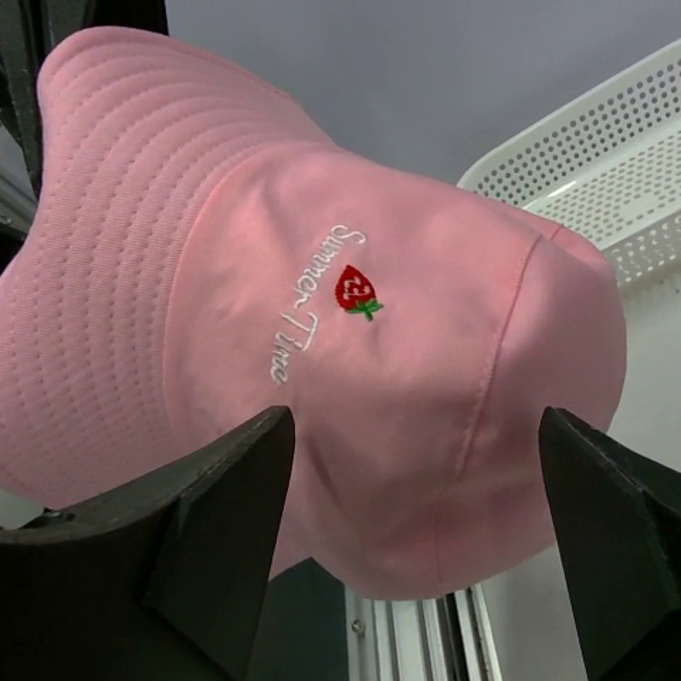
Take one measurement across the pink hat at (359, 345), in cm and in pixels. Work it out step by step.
Physical size ≈ 17.8 cm
Edges: (24, 247), (611, 419)
Apparent size = √((611 - 24)² + (419 - 247)²) = 612 px
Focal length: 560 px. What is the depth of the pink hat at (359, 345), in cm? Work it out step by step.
Distance = focal length · physical size / apparent size = 560 · 17.8 / 612 = 16.3 cm
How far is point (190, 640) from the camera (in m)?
0.084
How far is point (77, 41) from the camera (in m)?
0.165
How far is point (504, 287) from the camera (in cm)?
15.2
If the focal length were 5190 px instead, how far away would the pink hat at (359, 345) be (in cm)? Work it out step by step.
Distance = focal length · physical size / apparent size = 5190 · 17.8 / 612 = 151.0 cm
